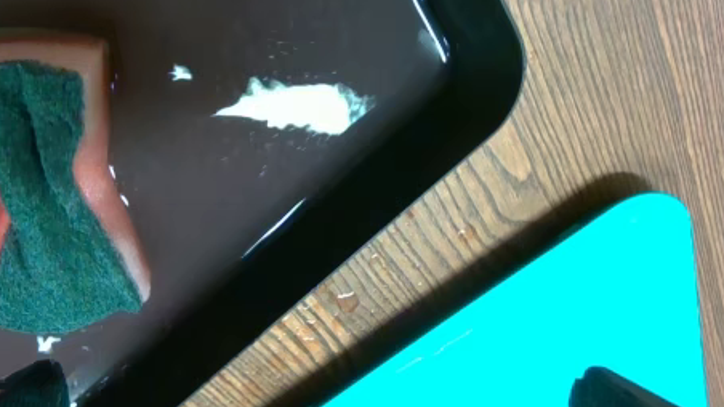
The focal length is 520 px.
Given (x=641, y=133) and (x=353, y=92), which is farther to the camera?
(x=641, y=133)

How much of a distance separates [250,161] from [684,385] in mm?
382

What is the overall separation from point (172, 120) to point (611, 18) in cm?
20.1

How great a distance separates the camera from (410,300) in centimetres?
27.0

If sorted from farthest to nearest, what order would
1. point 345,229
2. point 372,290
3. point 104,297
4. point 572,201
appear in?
point 572,201 > point 372,290 > point 345,229 > point 104,297

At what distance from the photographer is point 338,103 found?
0.203m

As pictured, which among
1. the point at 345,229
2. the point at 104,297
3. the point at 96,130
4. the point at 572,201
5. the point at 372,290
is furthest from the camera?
the point at 572,201

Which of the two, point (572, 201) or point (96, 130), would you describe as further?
point (572, 201)

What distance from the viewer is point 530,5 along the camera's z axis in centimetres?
22.7

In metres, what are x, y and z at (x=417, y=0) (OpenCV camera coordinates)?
(0.020, -0.076, 0.198)

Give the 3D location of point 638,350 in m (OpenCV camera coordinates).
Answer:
(0.189, 0.101, 0.371)

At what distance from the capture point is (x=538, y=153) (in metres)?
0.263

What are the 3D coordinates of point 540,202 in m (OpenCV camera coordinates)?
(0.092, 0.000, 0.278)

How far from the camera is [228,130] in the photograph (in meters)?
0.190

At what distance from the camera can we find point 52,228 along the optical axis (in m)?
0.152

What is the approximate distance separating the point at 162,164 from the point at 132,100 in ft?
0.083

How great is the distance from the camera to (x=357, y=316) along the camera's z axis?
10.22 inches

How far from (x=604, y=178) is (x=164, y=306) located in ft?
0.766

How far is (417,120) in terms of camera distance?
21.4 centimetres

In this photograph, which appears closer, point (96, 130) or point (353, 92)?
point (96, 130)

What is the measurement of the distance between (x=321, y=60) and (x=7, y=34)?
4.00 inches

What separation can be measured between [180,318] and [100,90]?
10.2 centimetres

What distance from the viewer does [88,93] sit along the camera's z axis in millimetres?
143
